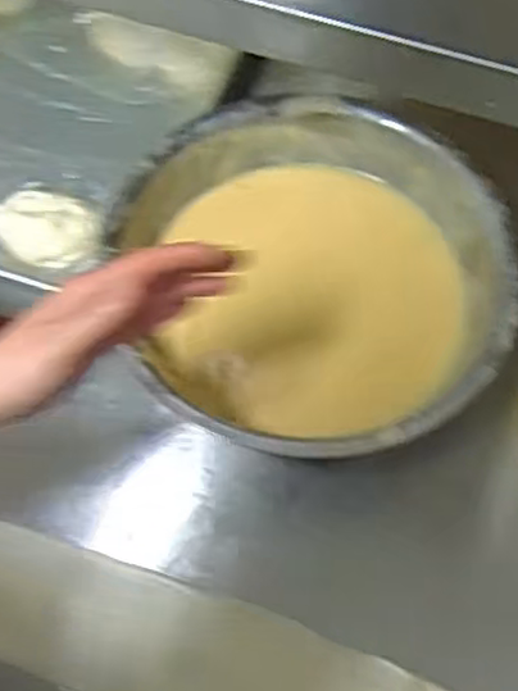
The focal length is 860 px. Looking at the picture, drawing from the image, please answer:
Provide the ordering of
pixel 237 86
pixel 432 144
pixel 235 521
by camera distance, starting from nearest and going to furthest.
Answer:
1. pixel 235 521
2. pixel 432 144
3. pixel 237 86

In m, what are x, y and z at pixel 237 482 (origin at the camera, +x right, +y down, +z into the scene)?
(-0.017, 0.109, 0.678)

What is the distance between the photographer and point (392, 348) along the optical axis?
0.705 m

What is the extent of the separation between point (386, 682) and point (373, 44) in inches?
16.75

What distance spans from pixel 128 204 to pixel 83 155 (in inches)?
6.45

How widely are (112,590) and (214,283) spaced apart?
0.857 ft

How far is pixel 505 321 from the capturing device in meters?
0.644

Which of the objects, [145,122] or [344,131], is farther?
[145,122]

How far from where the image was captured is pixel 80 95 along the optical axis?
2.848ft

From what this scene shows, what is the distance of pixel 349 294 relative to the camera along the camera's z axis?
72.4cm

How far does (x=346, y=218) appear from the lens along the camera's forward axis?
74.9cm

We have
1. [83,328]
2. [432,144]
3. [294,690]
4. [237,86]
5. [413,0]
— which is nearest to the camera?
[83,328]

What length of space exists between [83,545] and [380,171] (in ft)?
1.327

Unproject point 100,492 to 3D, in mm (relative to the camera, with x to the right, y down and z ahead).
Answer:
(-122, 114, 665)

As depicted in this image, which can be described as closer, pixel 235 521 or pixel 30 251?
pixel 235 521

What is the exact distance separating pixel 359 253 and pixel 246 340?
0.405 ft

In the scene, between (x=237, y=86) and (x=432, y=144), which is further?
(x=237, y=86)

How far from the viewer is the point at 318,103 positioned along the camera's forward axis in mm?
748

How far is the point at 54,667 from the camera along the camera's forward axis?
23.96 inches

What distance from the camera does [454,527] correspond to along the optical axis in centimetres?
72.1

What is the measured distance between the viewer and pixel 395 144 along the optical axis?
74.7 cm

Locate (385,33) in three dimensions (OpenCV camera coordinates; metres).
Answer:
(0.073, -0.178, 0.500)
